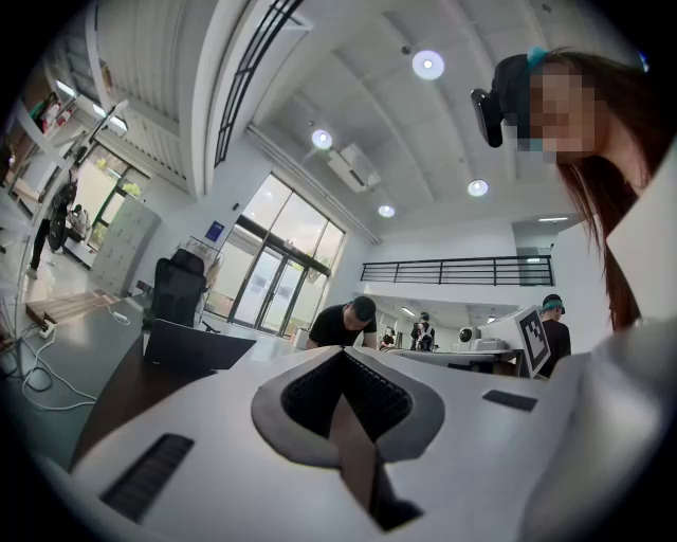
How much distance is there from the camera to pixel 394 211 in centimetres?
486.6

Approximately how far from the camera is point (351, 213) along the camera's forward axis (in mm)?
5405

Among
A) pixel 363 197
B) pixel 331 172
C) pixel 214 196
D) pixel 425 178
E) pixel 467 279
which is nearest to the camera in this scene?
pixel 214 196

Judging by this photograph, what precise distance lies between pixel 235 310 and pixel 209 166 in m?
3.21

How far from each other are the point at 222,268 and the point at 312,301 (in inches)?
110.56

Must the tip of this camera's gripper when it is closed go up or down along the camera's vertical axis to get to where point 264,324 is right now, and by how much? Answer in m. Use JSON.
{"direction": "down", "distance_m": 1.476}

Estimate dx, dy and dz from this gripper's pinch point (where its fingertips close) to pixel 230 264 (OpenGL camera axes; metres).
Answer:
(-2.731, 0.175, -3.381)

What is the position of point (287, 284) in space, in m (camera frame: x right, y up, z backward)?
(-1.559, -0.447, -4.537)

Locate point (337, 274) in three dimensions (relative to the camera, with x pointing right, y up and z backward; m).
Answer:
(-0.084, -0.199, -5.569)

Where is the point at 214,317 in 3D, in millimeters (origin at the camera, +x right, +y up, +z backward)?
(-2995, -1143, -3133)

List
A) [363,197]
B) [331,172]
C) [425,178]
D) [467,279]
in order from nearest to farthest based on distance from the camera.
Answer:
[467,279], [425,178], [331,172], [363,197]

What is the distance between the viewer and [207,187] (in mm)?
2596

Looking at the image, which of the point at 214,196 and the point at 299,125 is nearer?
the point at 214,196

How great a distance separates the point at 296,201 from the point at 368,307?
187.31 inches

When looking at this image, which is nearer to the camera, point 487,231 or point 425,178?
point 487,231

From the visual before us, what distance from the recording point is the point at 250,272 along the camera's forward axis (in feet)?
12.54

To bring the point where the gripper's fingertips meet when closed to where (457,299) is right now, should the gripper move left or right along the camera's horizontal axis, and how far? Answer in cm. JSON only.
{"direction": "right", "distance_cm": 301.9}

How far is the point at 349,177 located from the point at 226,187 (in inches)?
132.63

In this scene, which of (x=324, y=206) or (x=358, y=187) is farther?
(x=324, y=206)

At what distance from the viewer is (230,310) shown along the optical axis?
3426 millimetres

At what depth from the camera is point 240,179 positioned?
3390mm

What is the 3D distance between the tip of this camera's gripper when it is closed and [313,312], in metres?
5.24

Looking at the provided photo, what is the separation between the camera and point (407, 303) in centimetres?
509.8

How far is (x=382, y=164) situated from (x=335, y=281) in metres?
4.12

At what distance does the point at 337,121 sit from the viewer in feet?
11.33

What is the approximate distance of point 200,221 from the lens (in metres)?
2.78

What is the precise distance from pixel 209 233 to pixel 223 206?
724mm
